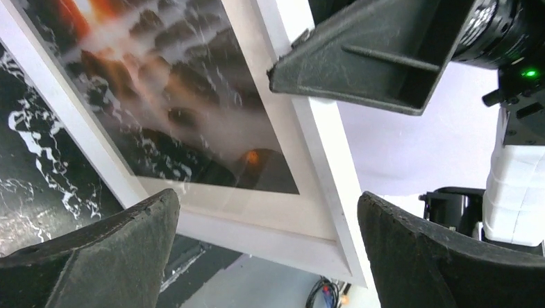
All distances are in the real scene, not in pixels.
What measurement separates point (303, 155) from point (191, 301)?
435 mm

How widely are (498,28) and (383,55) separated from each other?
0.105 meters

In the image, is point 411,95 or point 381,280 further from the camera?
point 411,95

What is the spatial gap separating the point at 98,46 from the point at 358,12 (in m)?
0.202

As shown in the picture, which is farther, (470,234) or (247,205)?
(470,234)

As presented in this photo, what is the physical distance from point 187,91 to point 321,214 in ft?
0.418

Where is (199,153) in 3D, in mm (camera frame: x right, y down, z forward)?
(-60, 0, 248)

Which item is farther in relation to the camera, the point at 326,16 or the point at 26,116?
the point at 26,116

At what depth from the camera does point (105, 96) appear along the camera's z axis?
271 millimetres

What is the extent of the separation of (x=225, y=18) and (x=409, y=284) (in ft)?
0.484

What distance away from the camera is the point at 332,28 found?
127mm

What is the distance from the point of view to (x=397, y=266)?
0.101 m

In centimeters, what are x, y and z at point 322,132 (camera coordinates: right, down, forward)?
(2.7, -1.2, 16.1)

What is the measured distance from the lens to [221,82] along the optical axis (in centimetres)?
18.9

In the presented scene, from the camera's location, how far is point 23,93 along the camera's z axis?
1.069ft

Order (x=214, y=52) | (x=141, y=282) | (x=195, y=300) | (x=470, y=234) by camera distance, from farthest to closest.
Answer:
(x=195, y=300), (x=470, y=234), (x=214, y=52), (x=141, y=282)

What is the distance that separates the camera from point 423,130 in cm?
65.3

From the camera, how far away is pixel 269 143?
0.198 metres

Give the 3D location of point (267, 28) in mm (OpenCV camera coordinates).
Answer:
(-2, -59, 143)

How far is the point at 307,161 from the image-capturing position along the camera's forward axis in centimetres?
18.7

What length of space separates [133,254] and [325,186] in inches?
4.52

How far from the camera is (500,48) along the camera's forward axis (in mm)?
201

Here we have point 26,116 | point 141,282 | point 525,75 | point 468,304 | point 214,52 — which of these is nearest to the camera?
point 468,304
